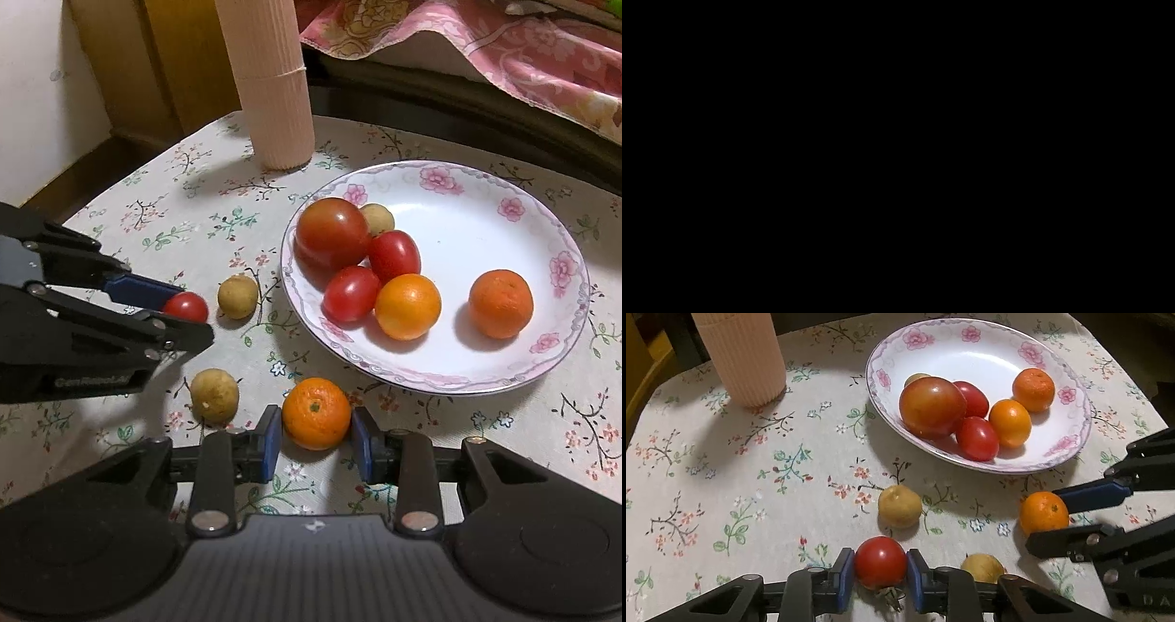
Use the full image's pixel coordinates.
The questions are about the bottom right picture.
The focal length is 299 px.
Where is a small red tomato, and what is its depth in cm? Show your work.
Location: (879, 567)
Endpoints: (875, 536), (885, 587)
Span in the image = √((885 − 875)² + (587 − 536)²) = 52 px
Real span ≈ 2.6 cm
Depth = focal length × real span / span in the image = 299 × 2.6 / 52 = 14.9 cm
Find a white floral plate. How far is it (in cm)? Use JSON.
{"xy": [963, 350], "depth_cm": 26.4}
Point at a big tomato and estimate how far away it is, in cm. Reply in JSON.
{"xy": [931, 406], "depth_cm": 17.4}
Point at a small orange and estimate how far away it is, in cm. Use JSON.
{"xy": [1044, 513], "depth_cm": 15.7}
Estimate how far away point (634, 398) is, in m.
0.506
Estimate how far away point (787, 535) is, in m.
0.185
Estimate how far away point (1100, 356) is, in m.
0.278
